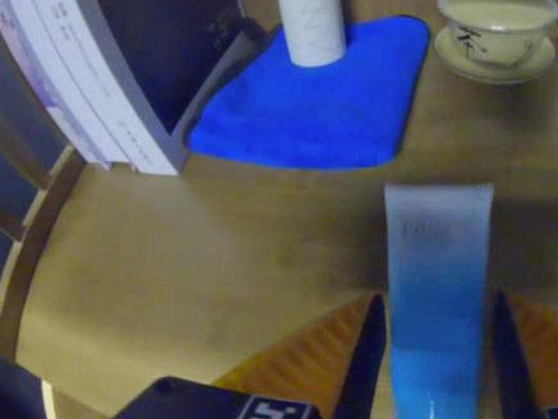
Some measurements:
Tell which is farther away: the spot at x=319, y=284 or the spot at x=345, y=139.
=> spot at x=345, y=139
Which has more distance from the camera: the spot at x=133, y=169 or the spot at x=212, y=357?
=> spot at x=133, y=169
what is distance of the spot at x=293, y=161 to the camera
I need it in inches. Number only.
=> 9.4
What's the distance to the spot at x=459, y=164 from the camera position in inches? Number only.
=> 8.1
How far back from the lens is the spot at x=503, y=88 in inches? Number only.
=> 9.0
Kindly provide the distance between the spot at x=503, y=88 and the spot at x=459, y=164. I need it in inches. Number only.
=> 3.2
